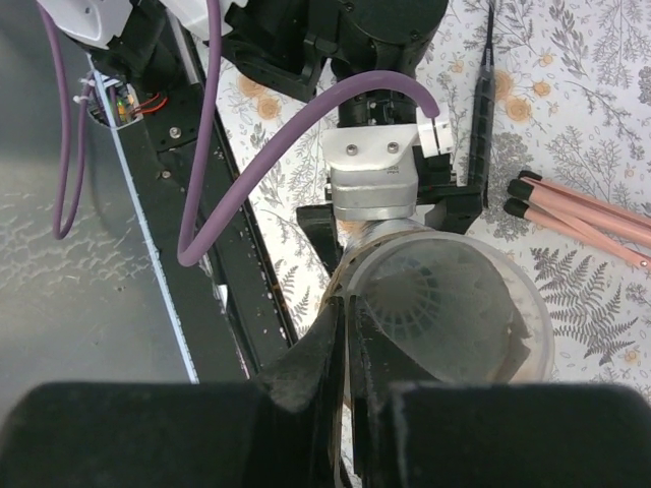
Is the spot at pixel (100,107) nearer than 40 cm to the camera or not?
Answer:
Nope
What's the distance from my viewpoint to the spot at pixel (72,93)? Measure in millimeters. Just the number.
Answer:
597
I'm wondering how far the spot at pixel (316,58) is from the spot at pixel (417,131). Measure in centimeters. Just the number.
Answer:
10.6
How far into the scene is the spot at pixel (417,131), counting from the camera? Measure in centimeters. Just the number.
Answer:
21.8
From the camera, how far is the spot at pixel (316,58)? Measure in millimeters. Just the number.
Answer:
285
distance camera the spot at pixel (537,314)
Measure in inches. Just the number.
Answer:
5.5
